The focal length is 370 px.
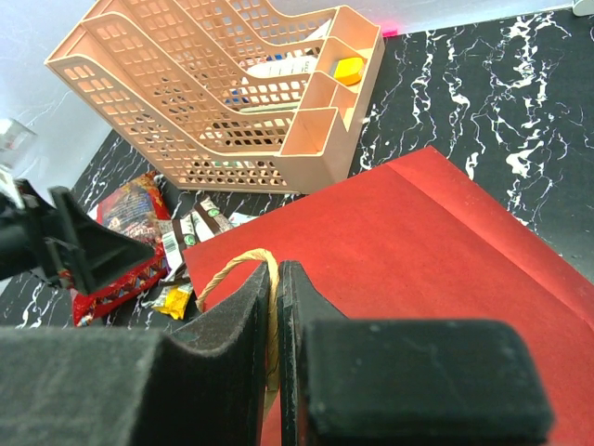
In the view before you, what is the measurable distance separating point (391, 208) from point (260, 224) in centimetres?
11.2

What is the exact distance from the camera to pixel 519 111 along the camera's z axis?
478mm

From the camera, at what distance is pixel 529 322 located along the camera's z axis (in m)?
0.225

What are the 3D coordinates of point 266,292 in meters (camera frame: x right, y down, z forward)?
(-0.010, 0.021, 0.117)

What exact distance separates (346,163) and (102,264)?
0.336 meters

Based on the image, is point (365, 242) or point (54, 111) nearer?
point (365, 242)

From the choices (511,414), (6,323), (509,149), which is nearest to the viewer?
(511,414)

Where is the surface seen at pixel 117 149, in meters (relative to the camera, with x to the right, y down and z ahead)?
(-0.411, -0.176, 0.826)

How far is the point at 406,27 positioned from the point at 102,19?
49.1cm

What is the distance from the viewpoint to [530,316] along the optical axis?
0.228 meters

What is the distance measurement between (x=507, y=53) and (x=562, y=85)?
0.101 m

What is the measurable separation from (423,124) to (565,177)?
0.192 m

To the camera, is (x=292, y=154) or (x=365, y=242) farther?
(x=292, y=154)

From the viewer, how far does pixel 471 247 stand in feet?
0.869

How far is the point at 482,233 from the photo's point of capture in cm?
27.8

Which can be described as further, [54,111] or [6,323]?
[54,111]

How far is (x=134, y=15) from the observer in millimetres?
544

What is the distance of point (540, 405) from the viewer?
3.5cm

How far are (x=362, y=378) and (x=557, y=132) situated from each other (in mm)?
528

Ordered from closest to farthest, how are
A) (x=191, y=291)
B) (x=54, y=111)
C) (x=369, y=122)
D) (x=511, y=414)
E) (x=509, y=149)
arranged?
(x=511, y=414)
(x=509, y=149)
(x=191, y=291)
(x=369, y=122)
(x=54, y=111)

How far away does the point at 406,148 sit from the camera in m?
0.518

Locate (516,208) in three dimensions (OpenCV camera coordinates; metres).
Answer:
(0.251, -0.020, 0.415)

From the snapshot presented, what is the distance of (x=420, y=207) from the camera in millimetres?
303
